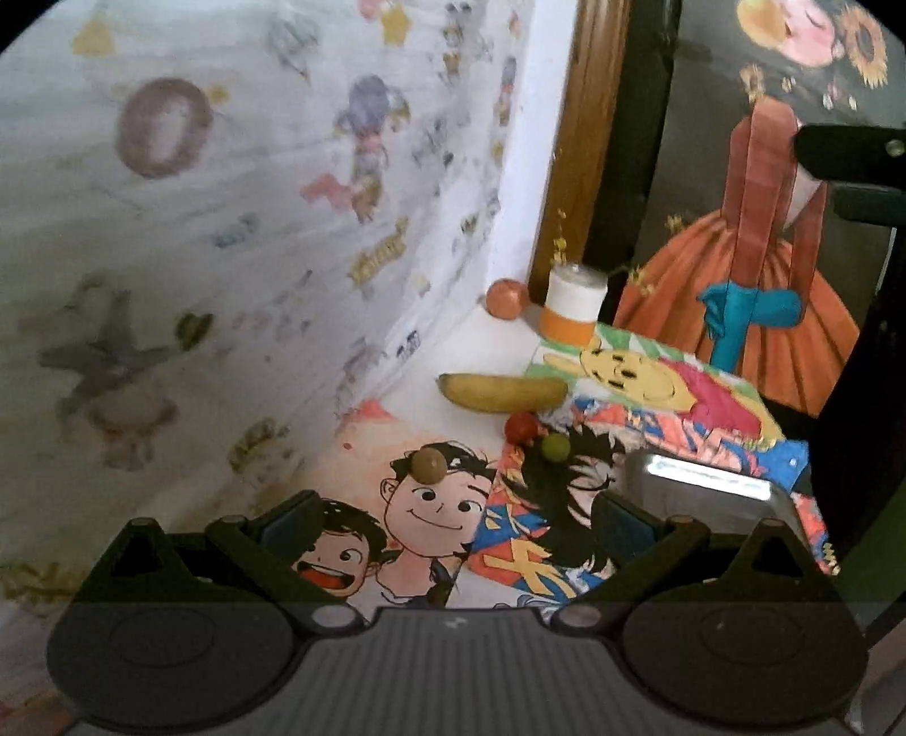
Does the brown fruit at 508,297 measure narrower than 10 cm?
Yes.

Toward the red fruit at 520,428: does the brown fruit at 508,297 go closer to the camera or farther from the camera?
Closer.

The red fruit at 520,428 is the goal: which vertical direction on screen gets the brown fruit at 508,297 there?
Down.

